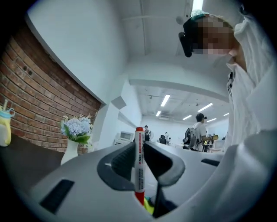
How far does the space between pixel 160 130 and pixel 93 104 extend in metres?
5.237

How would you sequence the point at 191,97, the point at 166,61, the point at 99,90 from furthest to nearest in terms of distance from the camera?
the point at 191,97 > the point at 166,61 > the point at 99,90

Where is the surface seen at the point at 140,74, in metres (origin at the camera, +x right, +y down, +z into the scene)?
(0.034, -0.872, 1.449)

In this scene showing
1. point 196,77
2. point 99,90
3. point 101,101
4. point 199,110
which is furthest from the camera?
point 199,110

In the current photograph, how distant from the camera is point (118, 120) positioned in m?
2.073

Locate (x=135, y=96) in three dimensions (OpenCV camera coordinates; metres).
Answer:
(-0.194, -0.734, 3.309)

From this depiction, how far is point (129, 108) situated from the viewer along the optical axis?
2.445 meters

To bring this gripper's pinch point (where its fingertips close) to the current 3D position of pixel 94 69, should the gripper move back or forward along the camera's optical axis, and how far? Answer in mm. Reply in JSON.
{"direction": "forward", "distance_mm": 595}

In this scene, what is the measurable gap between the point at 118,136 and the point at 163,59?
2.833 m

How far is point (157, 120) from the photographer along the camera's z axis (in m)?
5.576

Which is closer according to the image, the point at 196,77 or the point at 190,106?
the point at 196,77

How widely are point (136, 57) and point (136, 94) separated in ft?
5.861

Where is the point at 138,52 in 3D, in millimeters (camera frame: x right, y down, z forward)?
(-23, -1777, 1615)

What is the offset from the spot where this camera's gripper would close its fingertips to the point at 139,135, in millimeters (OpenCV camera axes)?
(-9, -10, 1)

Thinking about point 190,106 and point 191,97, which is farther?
point 190,106

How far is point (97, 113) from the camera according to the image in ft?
3.524

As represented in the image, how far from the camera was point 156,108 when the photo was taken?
500.5cm

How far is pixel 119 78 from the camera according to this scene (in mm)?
1314

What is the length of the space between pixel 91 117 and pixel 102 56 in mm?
988

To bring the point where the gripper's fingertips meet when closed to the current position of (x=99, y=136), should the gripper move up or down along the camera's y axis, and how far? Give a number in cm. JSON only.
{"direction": "down", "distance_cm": 36.9}

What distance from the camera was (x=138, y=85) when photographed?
5.230 feet

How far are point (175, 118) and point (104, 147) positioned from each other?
232.53 inches

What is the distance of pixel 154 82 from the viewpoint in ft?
4.649

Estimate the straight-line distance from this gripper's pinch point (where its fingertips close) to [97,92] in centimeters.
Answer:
104.1

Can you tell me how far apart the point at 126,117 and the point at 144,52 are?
217.0cm

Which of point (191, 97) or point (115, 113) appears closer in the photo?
point (115, 113)

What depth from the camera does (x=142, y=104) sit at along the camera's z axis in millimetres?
4926
